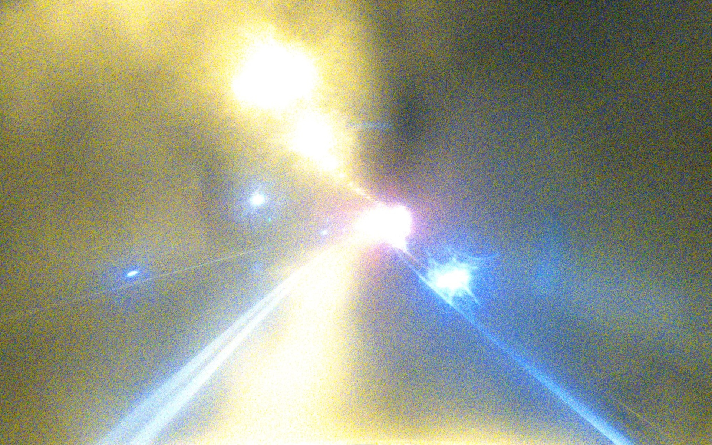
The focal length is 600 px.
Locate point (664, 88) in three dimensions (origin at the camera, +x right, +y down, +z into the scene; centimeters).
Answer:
(356, -146, 704)

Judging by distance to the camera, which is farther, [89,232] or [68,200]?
[89,232]

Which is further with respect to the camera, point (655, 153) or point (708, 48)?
point (655, 153)

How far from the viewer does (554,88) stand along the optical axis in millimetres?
10528

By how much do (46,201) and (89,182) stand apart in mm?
2318

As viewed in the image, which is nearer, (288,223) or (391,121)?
(391,121)

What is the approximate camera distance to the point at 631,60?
7.75m

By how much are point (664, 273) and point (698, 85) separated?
213 centimetres

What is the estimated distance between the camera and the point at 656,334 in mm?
6833

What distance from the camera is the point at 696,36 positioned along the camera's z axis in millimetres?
6209

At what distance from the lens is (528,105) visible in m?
12.1

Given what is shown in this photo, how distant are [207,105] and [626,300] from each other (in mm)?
13751

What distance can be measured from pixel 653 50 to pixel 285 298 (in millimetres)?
7411

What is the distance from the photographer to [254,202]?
4473 cm

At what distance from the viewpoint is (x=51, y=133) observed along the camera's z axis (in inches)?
508

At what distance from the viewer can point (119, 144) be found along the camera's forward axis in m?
16.7

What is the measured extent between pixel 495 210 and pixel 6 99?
1145cm

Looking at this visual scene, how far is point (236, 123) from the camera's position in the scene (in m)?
22.9

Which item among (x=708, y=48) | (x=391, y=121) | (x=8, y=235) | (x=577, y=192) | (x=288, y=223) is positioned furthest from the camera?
(x=288, y=223)

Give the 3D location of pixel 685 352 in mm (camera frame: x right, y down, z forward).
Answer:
(3386, 1332, 6260)

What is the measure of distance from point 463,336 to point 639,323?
215 cm

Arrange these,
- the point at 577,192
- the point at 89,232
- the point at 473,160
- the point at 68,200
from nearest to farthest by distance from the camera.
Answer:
the point at 577,192 → the point at 68,200 → the point at 89,232 → the point at 473,160

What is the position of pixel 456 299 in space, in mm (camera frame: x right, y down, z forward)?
(1862, 1516, 11799)
